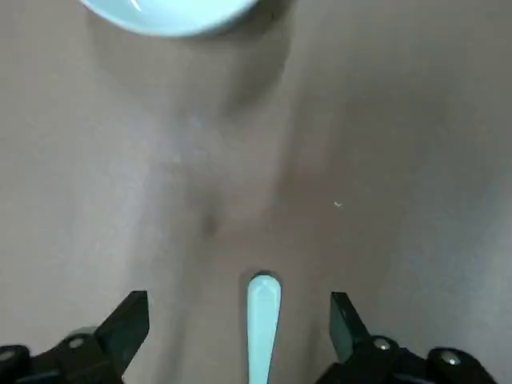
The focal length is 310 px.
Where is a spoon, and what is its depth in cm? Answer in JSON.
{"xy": [262, 328], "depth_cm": 20.8}
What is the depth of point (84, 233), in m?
0.201
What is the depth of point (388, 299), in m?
0.209
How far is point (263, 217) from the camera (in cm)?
19.9
